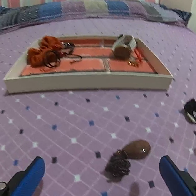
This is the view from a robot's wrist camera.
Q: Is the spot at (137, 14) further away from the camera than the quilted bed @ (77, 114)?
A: Yes.
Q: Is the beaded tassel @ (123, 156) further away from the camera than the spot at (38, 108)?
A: No.
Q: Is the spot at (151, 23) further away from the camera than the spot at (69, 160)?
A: Yes.
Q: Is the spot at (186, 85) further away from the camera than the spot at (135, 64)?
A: No.
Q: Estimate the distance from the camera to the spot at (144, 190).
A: Depth: 121 mm.
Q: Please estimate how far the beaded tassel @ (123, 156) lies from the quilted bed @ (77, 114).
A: Looks like 98 mm.
